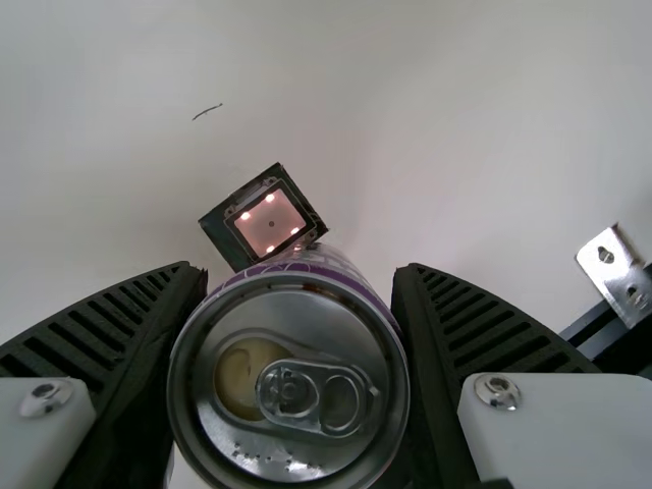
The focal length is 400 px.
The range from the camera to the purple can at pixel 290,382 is 9.0 centimeters.
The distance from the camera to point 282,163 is 27.6 centimeters.
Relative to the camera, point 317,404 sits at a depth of 9.0 centimeters.
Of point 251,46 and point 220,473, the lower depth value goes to point 220,473.
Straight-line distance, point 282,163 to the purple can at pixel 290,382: 20.5 centimeters.
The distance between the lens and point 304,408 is 9.0 centimeters.
